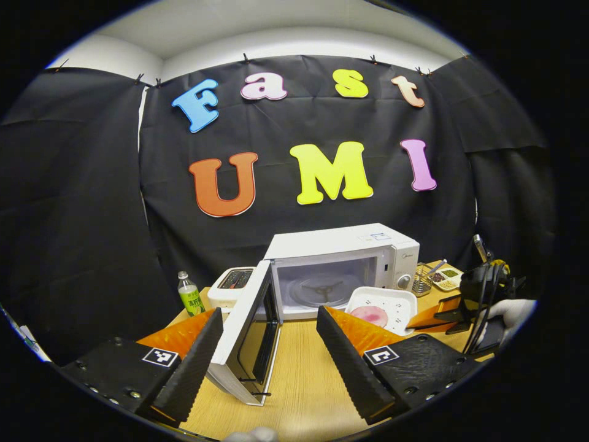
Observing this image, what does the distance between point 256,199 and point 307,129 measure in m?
0.424

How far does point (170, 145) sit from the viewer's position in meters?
0.705

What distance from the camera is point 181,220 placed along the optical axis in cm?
74.9

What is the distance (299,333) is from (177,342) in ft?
1.532

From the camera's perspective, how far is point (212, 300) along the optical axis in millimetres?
424

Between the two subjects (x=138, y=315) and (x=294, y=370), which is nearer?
(x=294, y=370)

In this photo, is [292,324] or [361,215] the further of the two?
[361,215]

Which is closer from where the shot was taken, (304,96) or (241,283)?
(241,283)

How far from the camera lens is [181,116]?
0.699 meters

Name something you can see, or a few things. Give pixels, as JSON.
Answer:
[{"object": "tray", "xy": [383, 302]}, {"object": "glass turntable", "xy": [321, 292]}, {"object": "open door", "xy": [251, 331]}]

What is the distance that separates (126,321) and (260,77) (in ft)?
4.744

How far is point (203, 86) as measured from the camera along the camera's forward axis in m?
0.682

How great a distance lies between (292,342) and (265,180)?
67.2 cm

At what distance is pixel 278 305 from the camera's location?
477 mm

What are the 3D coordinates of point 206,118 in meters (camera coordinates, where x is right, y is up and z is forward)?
(-0.390, 0.539, 0.721)

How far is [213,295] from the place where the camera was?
1.408ft

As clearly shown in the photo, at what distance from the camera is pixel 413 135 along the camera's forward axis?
0.766m

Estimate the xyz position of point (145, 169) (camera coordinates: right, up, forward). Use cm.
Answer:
(-67.9, 27.7, 68.6)
